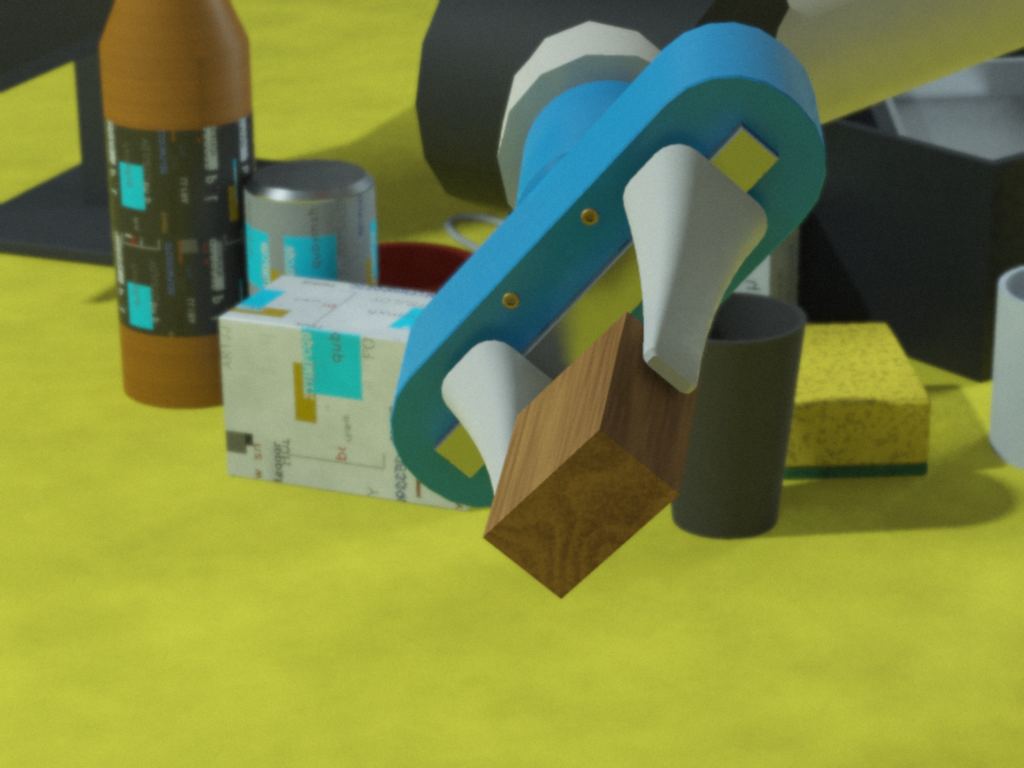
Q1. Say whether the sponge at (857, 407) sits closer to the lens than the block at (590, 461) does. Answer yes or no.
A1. no

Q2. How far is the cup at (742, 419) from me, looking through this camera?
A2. approximately 3.8 feet

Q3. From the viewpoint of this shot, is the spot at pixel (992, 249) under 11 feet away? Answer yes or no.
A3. yes

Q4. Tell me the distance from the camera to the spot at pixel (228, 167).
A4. approximately 4.3 feet

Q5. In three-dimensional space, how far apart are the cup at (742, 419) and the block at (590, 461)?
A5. approximately 1.8 feet

